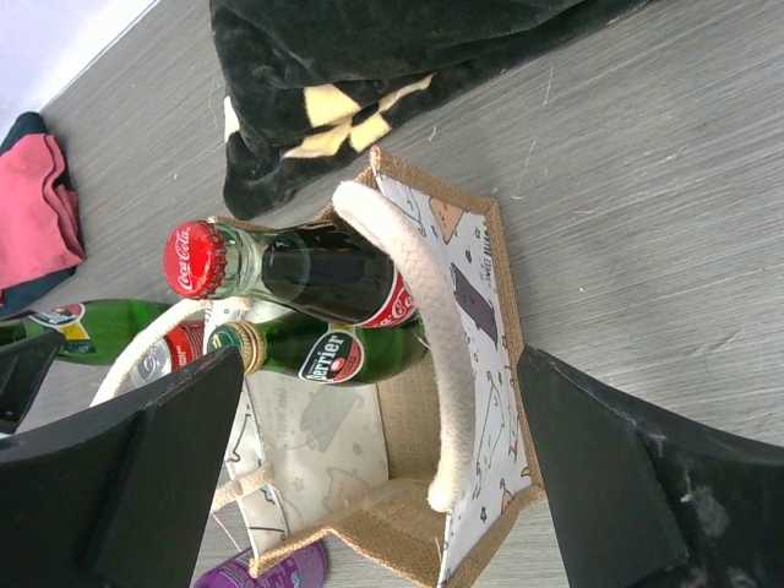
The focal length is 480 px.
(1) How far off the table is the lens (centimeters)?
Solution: 35.3cm.
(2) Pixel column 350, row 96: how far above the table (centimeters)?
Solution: 3.5cm.
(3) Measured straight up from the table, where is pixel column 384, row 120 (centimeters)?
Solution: 1.6cm.
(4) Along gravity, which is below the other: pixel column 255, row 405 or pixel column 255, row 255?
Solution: Pixel column 255, row 405.
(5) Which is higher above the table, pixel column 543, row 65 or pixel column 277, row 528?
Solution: Pixel column 277, row 528.
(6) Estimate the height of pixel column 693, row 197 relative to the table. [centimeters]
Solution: 0.0cm.
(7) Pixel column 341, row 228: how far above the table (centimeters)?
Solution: 16.7cm.
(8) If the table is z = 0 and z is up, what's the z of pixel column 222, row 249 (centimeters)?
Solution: 23.9cm.
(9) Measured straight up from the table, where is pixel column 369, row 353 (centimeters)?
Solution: 9.3cm.
